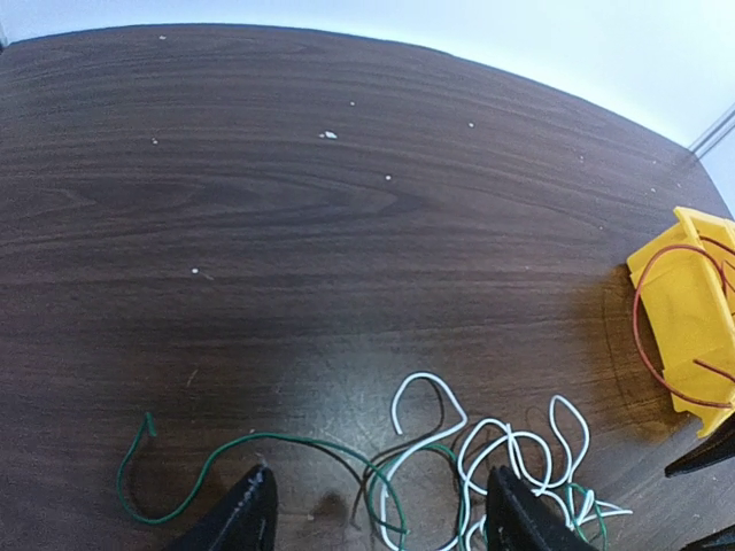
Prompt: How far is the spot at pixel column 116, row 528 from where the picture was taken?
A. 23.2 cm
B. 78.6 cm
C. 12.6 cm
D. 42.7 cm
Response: C

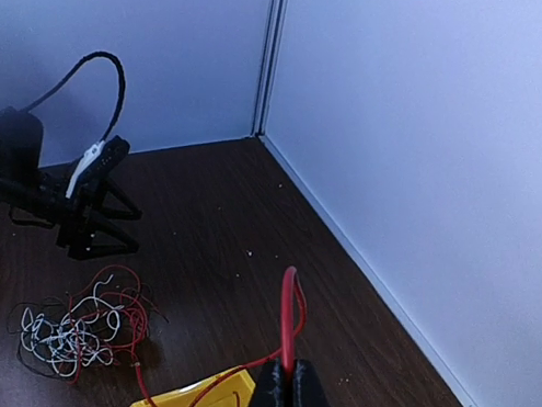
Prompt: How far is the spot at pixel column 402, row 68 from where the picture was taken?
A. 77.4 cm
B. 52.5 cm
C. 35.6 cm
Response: B

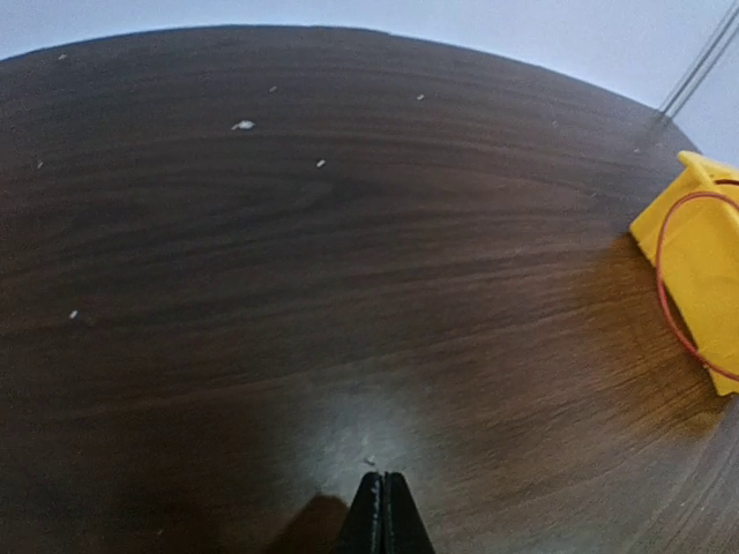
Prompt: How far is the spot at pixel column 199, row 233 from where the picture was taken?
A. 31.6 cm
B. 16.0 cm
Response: B

